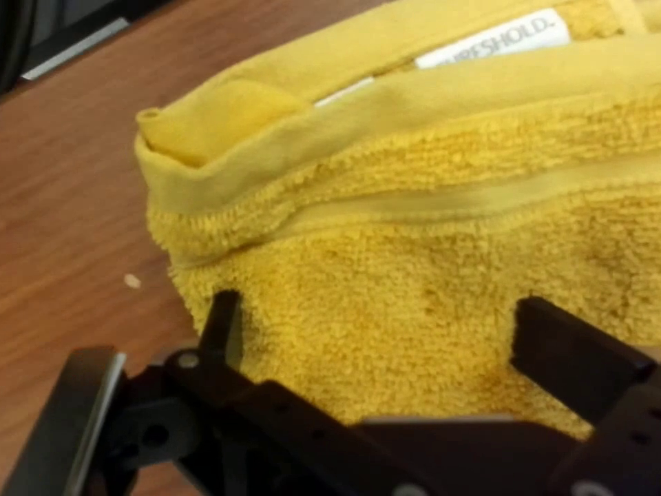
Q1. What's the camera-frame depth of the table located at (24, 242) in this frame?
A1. 16.9 centimeters

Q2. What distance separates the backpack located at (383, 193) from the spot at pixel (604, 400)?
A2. not in this picture

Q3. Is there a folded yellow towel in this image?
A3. yes

